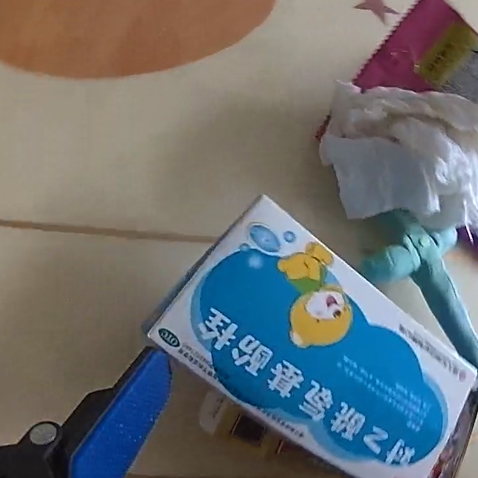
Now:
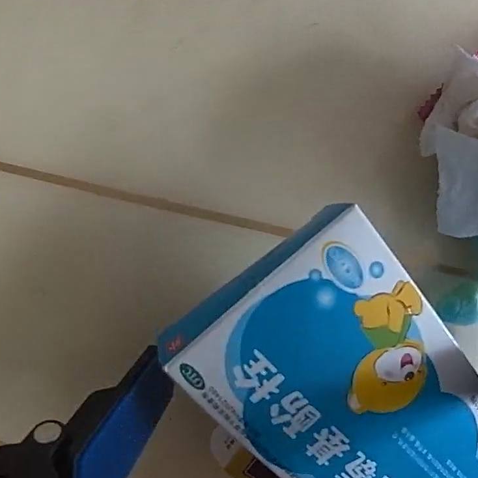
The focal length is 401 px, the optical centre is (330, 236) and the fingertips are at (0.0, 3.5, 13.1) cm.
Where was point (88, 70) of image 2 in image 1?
[59, 143]
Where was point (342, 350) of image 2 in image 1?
[277, 299]
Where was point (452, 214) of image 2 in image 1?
[354, 201]
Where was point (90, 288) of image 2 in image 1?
[80, 307]
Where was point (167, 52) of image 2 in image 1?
[118, 124]
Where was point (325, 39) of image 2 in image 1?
[236, 97]
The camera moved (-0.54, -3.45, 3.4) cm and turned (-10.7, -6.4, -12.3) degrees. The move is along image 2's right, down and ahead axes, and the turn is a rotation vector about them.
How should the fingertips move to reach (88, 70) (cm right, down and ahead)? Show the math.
Same point in image 1: (59, 143)
Lens distortion: significant, but it mostly cancels in the depth
Corrected for the turn = (59, 143) rotated by (10.7, 6.4, 12.3) degrees = (136, 16)
Shift in y = 16 - 70 = -54 px
Pixels from centre = 16 - 236 = -220 px
Depth = (focal length * move down - pixels from centre * move ahead) / shift = (401 * (-3.45) - (-220) * 3.4) / (-54) = (-1383.45 - (-748)) / (-54) = -635.45 / (-54) = 11.8 cm
Right of the camera: about -8.9 cm
Down from the camera: about -6.2 cm
Offset = (right, down, depth) - fingertips = (-8.9, -6.2, 11.8) - (0.0, 3.5, 13.1) = (-8.9, -9.7, -1.3) cm
Is that point where the fingertips would close? no
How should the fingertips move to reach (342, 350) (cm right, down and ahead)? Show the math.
Same point in image 1: (277, 299)
Lens distortion: small
Corrected for the turn = (277, 299) rotated by (10.7, 6.4, 12.3) degrees = (318, 216)
Shift in y = 216 - 350 = -134 px
Pixels from centre = 216 - 236 = -20 px
Depth = (focal length * move down - pixels from centre * move ahead) / shift = (401 * (-3.45) - (-20) * 3.4) / (-134) = (-1383.45 - (-68)) / (-134) = -1315.45 / (-134) = 9.8 cm
Right of the camera = (x - centre x) * depth / focal length = (342 - 330) * 9.8 / 401 = 0.3 cm
Down from the camera = (y - centre y) * depth / focal length = (350 - 236) * 9.8 / 401 = 2.8 cm
Offset = (right, down, depth) - fingertips = (0.3, 2.8, 9.8) - (0.0, 3.5, 13.1) = (0.3, -0.7, -3.3) cm
Is that point where the fingertips would close? maybe
